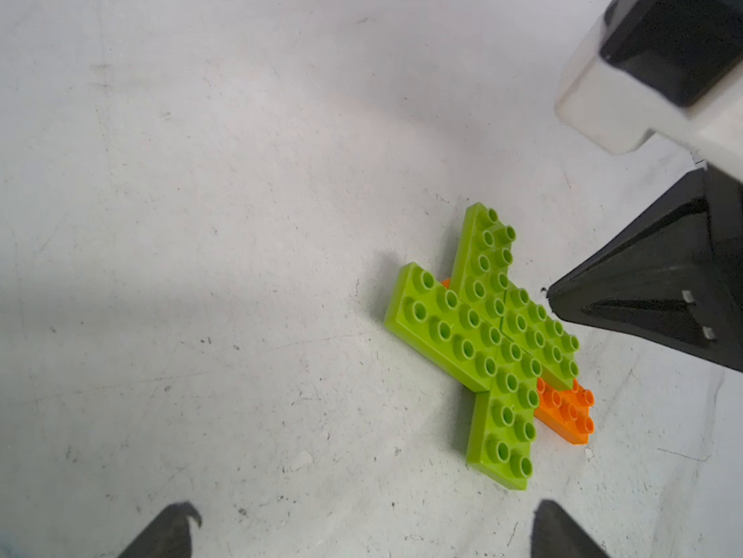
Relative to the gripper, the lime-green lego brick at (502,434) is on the right.
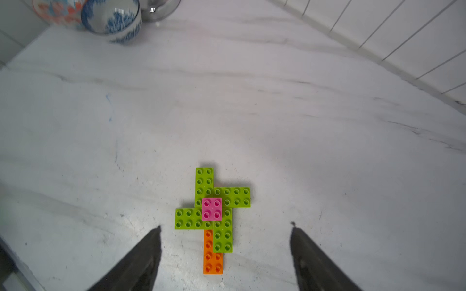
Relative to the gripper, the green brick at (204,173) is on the left.
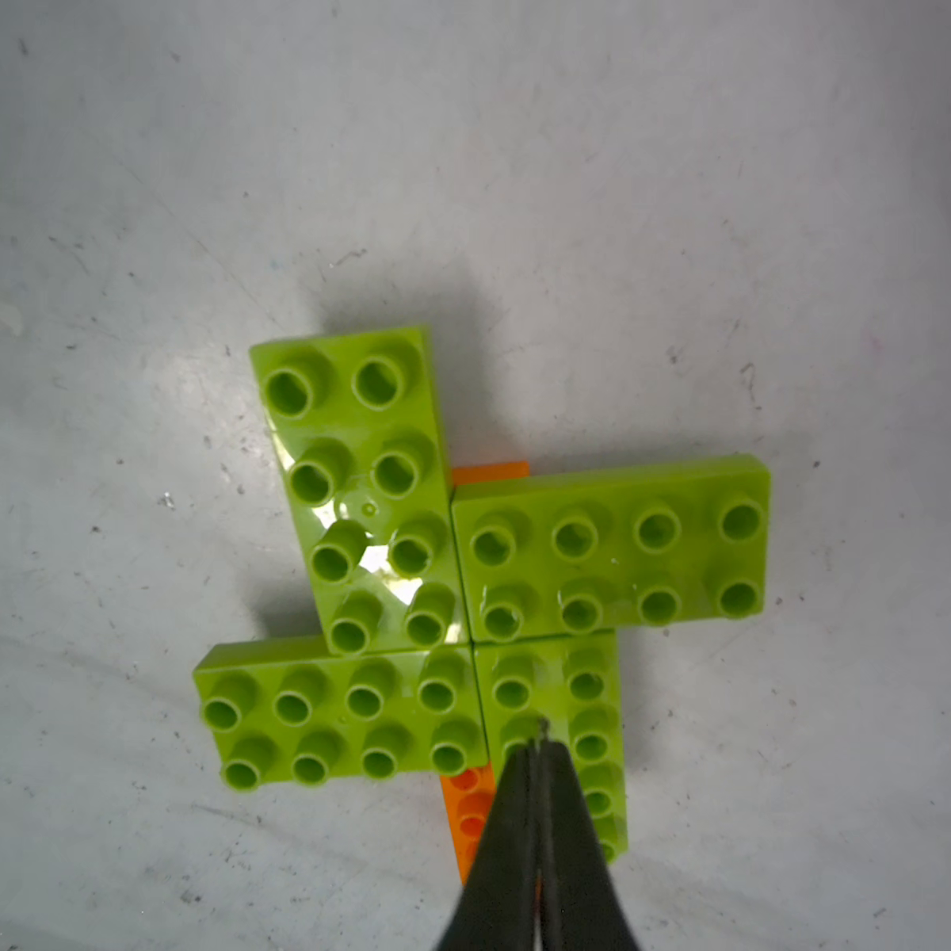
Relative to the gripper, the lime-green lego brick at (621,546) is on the right.
